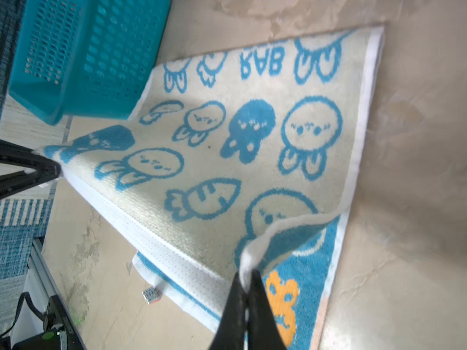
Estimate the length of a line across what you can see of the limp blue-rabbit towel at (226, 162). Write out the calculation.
True size ≈ 24.5 cm
Endpoints: (95, 132), (353, 192)
Apparent size = √((353 − 95)² + (192 − 132)²) = 265 px
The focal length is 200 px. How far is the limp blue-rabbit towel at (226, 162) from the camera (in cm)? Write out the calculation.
Distance = focal length × true size ÷ apparent size = 200 × 24.5 ÷ 265 = 18.5 cm
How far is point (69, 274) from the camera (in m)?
0.41
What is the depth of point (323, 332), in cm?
15.6
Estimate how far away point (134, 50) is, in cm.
27.6
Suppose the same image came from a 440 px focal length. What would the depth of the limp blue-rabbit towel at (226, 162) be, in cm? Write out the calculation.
Distance = focal length × true size ÷ apparent size = 440 × 24.5 ÷ 265 = 40.7 cm
